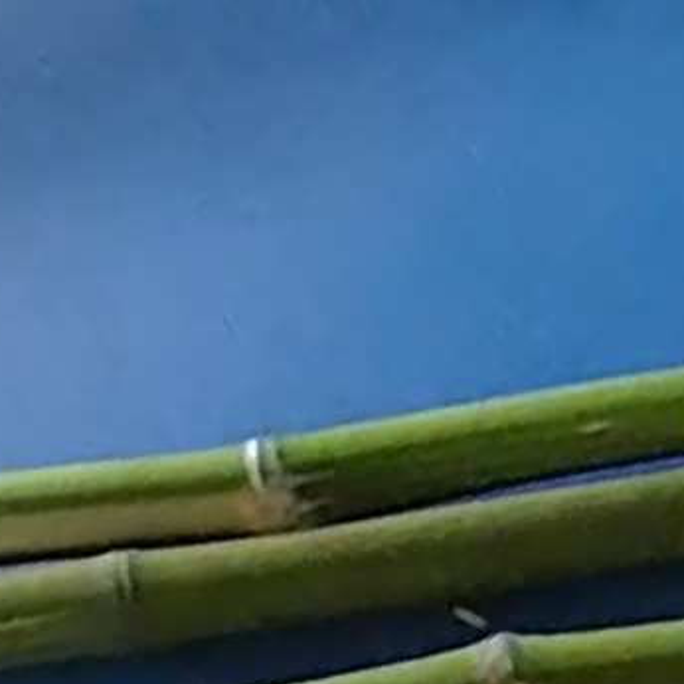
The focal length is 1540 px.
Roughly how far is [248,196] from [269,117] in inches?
1.13

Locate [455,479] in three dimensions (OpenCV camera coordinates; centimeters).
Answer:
(2.5, 3.1, 34.2)

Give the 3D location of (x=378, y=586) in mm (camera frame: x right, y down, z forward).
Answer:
(8, 53, 330)

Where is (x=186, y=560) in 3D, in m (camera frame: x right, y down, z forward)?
(-0.033, 0.046, 0.327)

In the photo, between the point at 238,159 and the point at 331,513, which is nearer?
the point at 331,513

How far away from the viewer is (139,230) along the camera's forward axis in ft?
1.42

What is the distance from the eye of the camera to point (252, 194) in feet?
1.45

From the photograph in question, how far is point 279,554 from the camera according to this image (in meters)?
0.33

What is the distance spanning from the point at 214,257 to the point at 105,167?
0.132 ft

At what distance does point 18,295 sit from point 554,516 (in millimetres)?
170

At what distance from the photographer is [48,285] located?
42.6 cm

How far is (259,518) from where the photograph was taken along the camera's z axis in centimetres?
33.3

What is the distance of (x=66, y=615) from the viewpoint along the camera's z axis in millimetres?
323

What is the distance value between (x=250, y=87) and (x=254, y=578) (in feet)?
0.60

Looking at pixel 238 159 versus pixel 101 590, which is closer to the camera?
pixel 101 590

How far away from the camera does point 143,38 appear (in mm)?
457

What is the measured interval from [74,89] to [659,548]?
8.57 inches

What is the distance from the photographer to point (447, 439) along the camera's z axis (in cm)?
34.1

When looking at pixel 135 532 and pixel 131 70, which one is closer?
pixel 135 532

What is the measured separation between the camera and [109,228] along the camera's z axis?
43.3 cm
